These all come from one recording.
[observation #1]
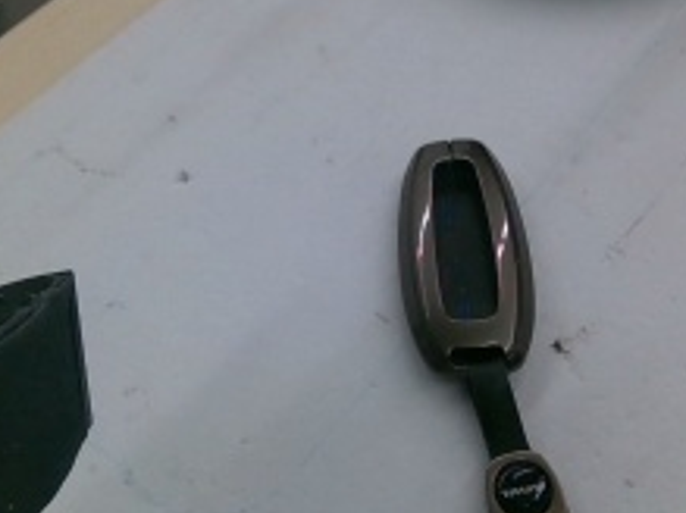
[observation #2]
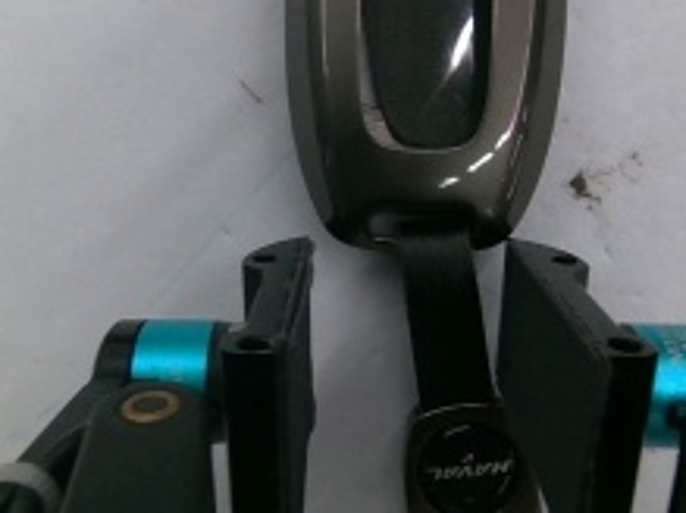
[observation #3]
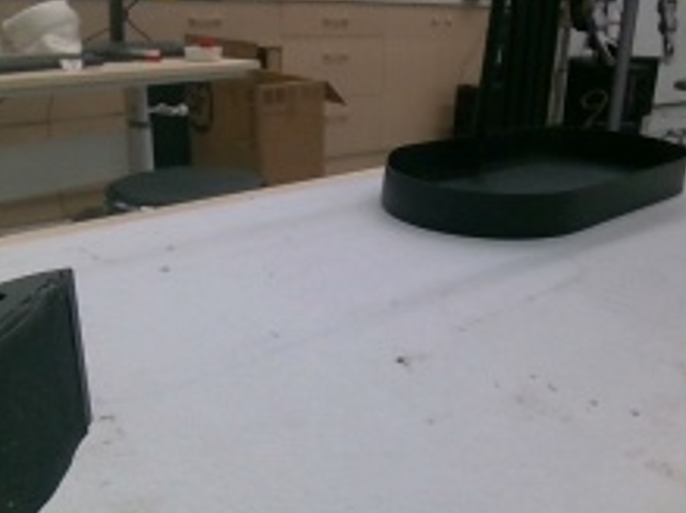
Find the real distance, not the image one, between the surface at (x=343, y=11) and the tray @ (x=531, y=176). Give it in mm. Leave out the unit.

2543

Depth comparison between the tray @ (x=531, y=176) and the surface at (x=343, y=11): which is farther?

surface at (x=343, y=11)

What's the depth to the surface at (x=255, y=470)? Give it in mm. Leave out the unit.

212

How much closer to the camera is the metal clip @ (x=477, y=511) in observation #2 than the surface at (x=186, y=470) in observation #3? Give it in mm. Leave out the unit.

105

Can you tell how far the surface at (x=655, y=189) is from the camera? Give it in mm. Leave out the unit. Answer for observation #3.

510

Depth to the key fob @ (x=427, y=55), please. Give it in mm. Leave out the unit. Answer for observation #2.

100

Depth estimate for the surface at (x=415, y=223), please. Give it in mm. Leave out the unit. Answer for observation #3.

450

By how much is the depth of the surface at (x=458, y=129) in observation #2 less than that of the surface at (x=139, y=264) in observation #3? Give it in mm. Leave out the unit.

280

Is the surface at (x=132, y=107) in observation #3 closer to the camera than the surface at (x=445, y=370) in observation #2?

No

